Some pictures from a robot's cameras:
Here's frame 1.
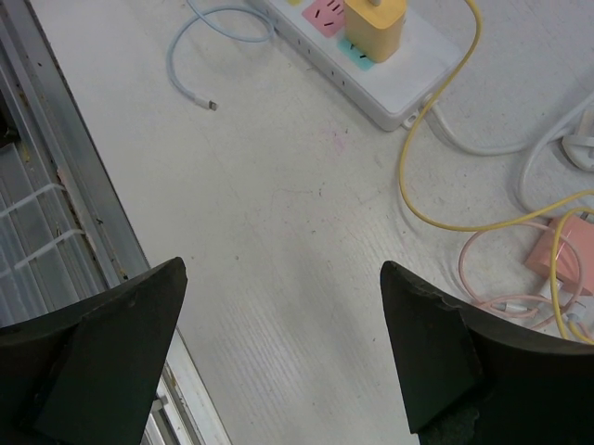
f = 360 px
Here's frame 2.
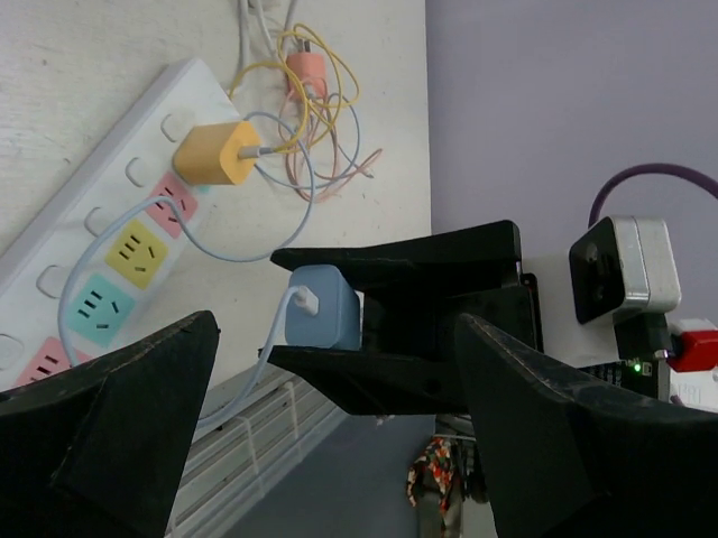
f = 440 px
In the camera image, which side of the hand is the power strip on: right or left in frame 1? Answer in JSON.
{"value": "right"}
